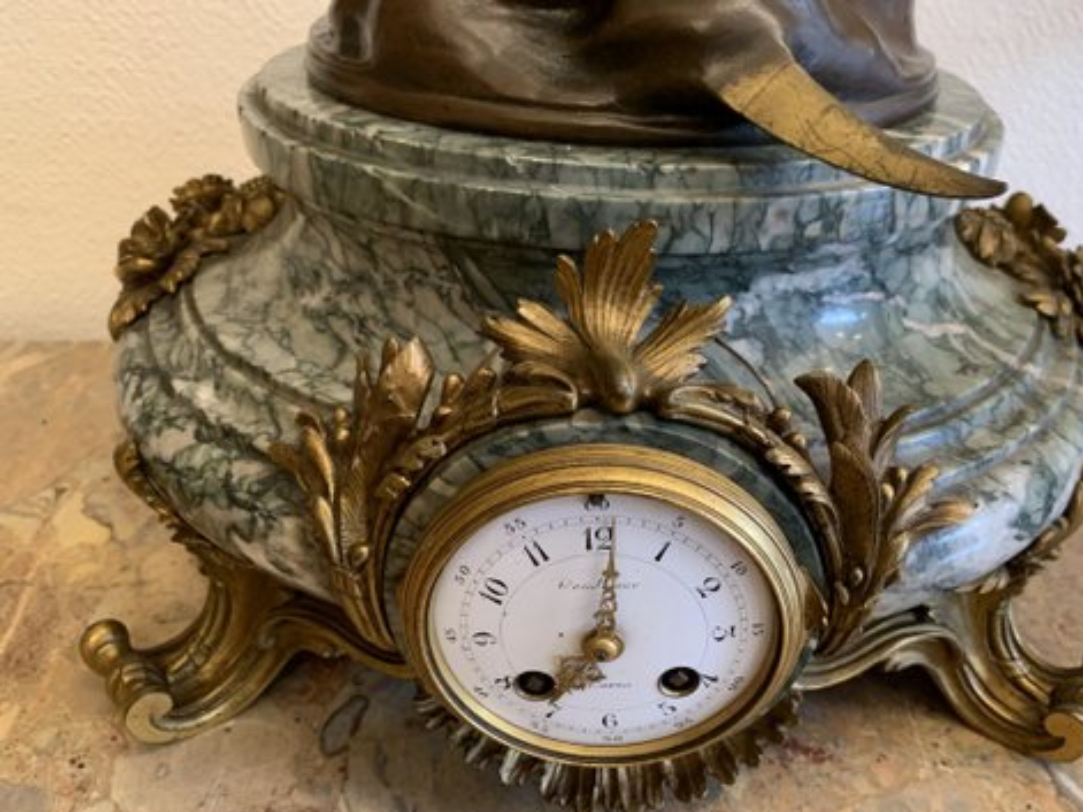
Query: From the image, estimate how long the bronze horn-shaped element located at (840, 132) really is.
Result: 7.7 cm
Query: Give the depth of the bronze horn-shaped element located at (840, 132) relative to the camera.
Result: 46.1 cm
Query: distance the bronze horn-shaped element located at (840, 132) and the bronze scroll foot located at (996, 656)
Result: 21.1 cm
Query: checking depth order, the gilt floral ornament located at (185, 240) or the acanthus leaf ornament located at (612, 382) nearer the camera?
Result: The acanthus leaf ornament
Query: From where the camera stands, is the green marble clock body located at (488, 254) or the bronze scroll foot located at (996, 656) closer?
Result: The green marble clock body
